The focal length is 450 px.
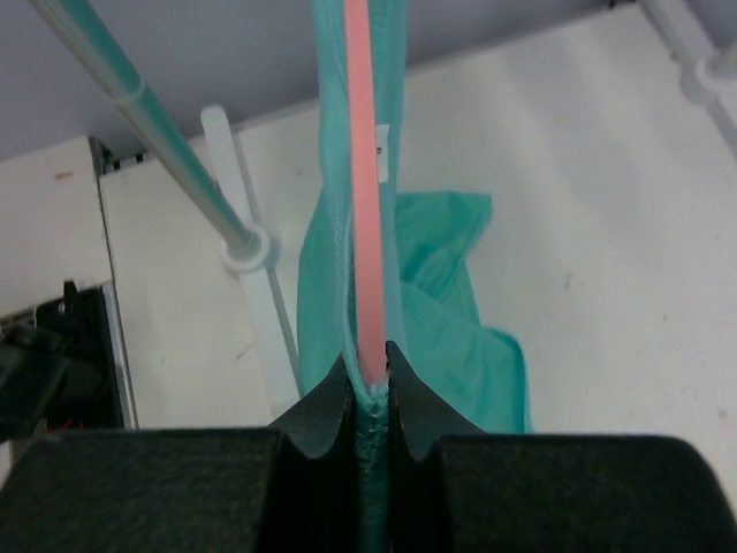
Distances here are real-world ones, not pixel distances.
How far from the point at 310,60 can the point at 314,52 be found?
0.01m

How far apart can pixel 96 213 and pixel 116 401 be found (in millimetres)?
217

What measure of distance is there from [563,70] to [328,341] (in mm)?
430

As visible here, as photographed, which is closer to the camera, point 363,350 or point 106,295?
point 363,350

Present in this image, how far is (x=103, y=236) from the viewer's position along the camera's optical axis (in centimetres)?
50.7

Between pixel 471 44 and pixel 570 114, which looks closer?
pixel 570 114

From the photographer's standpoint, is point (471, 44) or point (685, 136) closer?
point (685, 136)

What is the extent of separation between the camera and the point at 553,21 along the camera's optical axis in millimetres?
582

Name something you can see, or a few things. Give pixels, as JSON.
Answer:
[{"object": "hanger", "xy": [361, 173]}]

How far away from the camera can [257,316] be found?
1.496 feet

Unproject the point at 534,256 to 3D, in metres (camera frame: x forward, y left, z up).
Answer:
(0.477, -0.166, 0.029)

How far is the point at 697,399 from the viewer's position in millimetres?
427

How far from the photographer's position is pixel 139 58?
0.47 metres

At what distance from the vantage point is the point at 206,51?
1.587 feet

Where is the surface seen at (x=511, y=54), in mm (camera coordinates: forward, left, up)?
(553, -165, 282)

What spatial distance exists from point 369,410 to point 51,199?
579mm

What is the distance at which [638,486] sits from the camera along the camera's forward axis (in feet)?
0.10

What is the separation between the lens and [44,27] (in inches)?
16.20
